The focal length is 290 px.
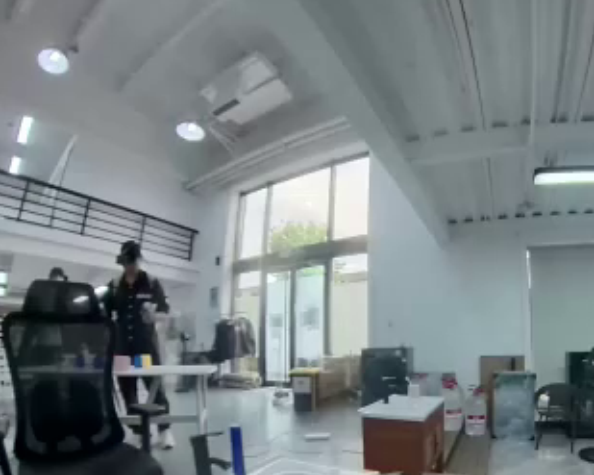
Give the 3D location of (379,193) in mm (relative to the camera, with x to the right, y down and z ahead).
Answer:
(1315, -770, 4828)

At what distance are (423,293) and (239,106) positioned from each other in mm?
4791

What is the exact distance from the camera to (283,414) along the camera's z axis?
3.264 metres

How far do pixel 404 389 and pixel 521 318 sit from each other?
1862 mm

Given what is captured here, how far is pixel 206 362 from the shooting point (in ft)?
19.467

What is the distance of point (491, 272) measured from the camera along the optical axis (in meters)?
3.328

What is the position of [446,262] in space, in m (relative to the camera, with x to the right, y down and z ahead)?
(2.075, 0.273, 3.753)

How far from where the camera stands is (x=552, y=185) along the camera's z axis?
245.3cm

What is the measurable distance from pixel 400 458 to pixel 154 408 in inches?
50.30

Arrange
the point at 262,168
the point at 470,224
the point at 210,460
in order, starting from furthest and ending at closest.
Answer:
1. the point at 262,168
2. the point at 470,224
3. the point at 210,460

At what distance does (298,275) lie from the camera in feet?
18.713

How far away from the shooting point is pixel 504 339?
289.8 cm

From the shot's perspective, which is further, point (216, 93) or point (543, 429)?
point (216, 93)

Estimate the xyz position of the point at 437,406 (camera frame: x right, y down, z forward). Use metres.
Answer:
(0.849, 1.067, 1.475)

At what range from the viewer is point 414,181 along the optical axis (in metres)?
2.586

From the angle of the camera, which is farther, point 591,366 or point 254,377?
point 254,377

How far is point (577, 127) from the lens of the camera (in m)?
1.604

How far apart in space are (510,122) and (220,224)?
6338 mm

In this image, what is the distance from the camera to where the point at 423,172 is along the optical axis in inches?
106.64

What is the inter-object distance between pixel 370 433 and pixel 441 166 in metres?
2.487

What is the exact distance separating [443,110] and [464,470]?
2.880m

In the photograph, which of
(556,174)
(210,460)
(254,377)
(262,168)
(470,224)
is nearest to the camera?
(210,460)

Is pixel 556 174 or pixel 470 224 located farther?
pixel 470 224
